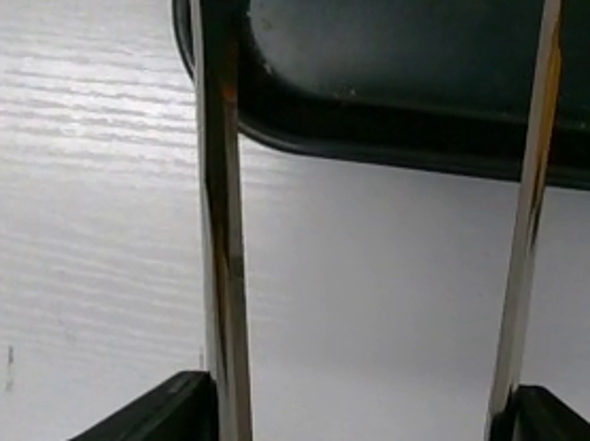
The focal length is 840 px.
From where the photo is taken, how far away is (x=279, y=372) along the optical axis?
0.914ft

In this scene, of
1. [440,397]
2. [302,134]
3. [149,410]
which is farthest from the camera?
[440,397]

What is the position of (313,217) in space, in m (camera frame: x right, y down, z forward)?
(0.006, -0.001, 0.268)

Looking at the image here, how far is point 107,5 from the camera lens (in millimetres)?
264

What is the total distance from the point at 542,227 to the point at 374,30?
0.263ft

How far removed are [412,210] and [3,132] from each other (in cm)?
13.0

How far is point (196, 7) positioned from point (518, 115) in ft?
0.329

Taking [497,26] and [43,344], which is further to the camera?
[43,344]

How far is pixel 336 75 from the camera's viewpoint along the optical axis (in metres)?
0.259

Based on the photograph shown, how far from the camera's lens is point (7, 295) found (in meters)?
0.284

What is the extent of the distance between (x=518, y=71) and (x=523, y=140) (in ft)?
0.072

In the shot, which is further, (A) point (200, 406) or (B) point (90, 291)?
(B) point (90, 291)

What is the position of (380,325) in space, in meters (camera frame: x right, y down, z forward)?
(0.028, 0.035, 0.272)

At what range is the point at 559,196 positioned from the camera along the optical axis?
0.847 ft

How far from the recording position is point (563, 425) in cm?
11.0

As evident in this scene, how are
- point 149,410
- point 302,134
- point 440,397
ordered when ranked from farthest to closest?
point 440,397 → point 302,134 → point 149,410

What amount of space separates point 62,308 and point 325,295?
0.087 m

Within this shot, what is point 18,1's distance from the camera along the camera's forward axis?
0.874 ft

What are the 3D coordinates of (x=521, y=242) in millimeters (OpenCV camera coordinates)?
(72, 7, 260)

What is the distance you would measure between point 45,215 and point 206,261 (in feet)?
0.176

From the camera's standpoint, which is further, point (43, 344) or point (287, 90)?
point (43, 344)

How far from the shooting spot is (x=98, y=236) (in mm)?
277

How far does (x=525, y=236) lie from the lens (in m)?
0.260
